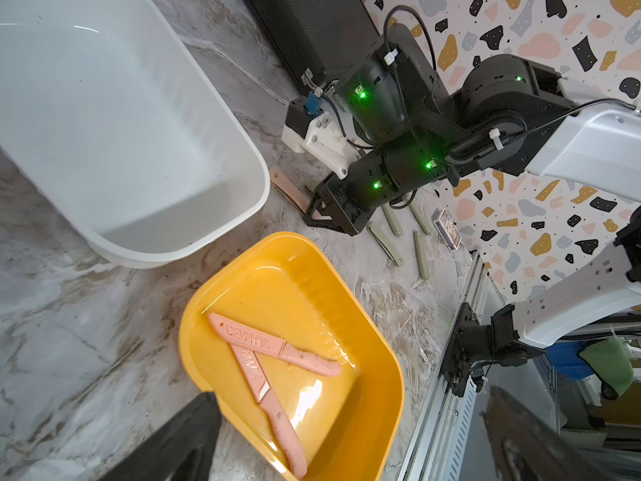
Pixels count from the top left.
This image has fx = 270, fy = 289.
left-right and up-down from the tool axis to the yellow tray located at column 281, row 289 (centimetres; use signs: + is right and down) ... (-8, 9)
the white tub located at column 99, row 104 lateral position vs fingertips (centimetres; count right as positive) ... -23
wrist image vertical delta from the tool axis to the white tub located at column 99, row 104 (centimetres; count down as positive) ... -9
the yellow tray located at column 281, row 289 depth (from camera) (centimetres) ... 32
